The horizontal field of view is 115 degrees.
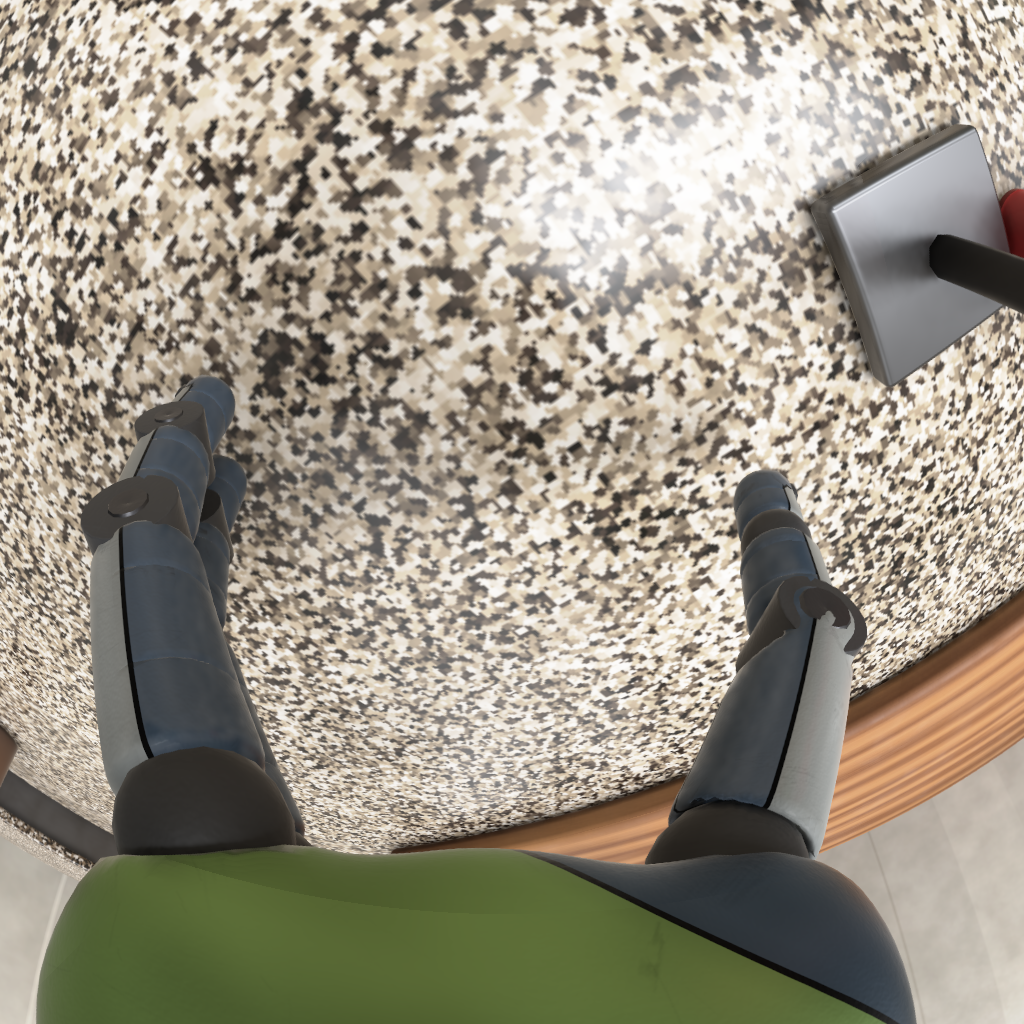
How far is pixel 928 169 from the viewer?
9.4 centimetres

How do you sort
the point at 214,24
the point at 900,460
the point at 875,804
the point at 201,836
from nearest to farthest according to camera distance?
1. the point at 201,836
2. the point at 214,24
3. the point at 900,460
4. the point at 875,804

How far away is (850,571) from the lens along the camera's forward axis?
20.5cm

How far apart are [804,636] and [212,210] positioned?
17.9 centimetres

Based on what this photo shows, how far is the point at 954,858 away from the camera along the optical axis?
3.567ft

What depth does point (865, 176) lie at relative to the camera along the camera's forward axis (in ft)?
0.34

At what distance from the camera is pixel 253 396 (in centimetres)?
15.0

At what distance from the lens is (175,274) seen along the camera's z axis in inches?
4.87

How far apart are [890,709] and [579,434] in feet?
0.93

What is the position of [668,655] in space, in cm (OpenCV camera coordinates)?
(7.5, 6.9, 23.1)

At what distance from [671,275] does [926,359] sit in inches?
3.91

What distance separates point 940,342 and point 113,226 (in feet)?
0.92

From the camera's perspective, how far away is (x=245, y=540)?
7.25 inches

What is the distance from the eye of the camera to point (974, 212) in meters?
0.10

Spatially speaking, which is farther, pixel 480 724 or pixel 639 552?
pixel 480 724

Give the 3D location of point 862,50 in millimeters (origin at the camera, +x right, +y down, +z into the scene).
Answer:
(107, -141, 83)

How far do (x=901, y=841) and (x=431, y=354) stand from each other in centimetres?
234.9

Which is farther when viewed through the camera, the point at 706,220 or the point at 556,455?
the point at 556,455

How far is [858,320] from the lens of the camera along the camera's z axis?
133mm

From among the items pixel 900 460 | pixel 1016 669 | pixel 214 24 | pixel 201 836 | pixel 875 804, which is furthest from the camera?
pixel 875 804

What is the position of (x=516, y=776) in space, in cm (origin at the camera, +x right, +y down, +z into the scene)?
(0.3, 17.1, 30.1)

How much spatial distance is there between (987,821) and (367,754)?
230.3 centimetres

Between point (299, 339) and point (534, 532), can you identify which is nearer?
point (299, 339)
